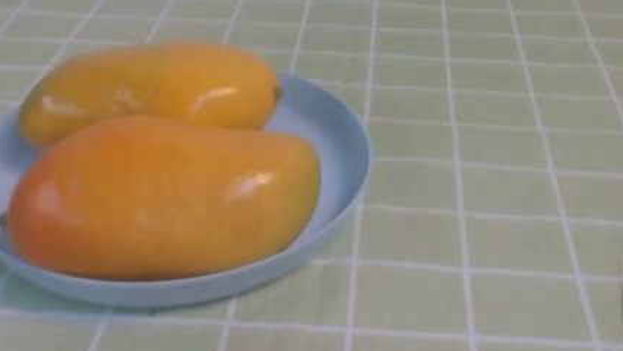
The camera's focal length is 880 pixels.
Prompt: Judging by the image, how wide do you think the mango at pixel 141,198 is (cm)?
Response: 6.7 centimeters.

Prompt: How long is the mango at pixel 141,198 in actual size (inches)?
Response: 4.8 inches.

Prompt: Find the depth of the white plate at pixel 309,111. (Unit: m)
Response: 0.466 meters.

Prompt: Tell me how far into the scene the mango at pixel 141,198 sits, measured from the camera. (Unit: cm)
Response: 33.6 centimeters.

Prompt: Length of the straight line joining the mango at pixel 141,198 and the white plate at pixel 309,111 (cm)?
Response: 14.5 centimeters.

